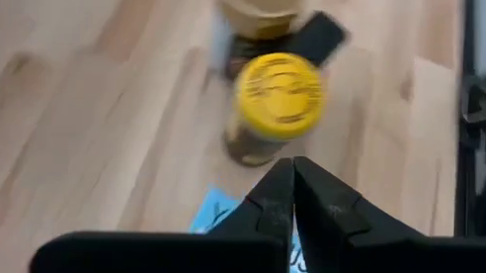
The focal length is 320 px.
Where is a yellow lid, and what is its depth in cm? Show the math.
Position in the image: (279, 82)
Edges: (236, 95), (322, 95)
Size in pixels = 322 - 236 = 86 px
True size: about 4.8 cm
Depth = focal length * true size / size in pixels = 320 * 4.8 / 86 = 17.9 cm
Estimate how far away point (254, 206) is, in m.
0.070
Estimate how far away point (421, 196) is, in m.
0.289
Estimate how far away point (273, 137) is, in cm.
17.3
